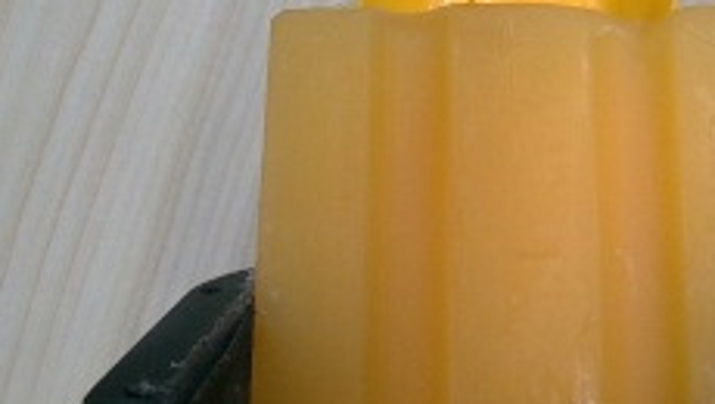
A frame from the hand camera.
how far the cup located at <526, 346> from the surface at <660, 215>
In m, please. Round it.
About 0.02 m apart.

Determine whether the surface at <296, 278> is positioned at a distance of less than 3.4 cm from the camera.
No.

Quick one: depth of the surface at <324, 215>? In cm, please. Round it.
Somewhere near 8 cm.

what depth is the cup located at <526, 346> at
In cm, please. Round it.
About 7 cm from the camera.

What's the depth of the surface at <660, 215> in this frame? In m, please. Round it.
0.08 m from the camera.

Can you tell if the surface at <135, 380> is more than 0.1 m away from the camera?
No.

